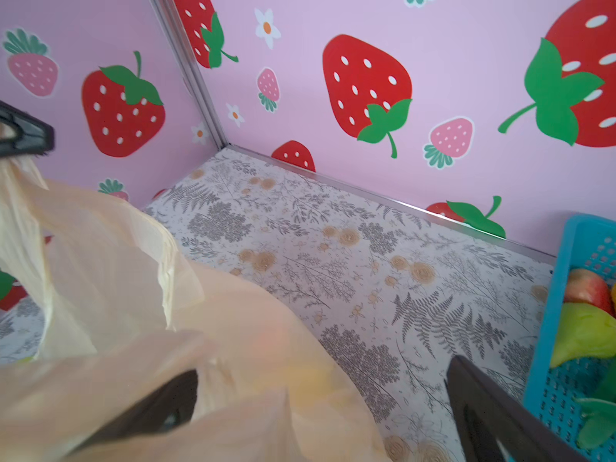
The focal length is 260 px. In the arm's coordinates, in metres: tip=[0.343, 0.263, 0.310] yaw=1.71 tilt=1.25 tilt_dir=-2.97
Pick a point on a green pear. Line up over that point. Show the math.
Green pear: at (585, 334)
Spot straight below the gripper: (343, 459)
Gap right in the image ≈ 0.294 m
Gap up in the image ≈ 0.095 m
Image right, in the arm's axes = (cos(yaw), sin(yaw)) = (cos(1.71), sin(1.71)) = (-0.139, 0.990)
Image up, in the arm's axes = (-sin(yaw), cos(yaw)) = (-0.990, -0.139)
Move = gap right * image right + gap up * image up = 0.294 * (-0.139, 0.990) + 0.095 * (-0.990, -0.139) = (-0.135, 0.278) m
Target = tip + move = (0.343, 0.263) + (-0.135, 0.278) = (0.208, 0.541) m
Distance to move = sqrt((-0.135)^2 + 0.278^2) = 0.309 m
Lined up to begin with (within 0.02 m)? 0.309 >= 0.02, so no
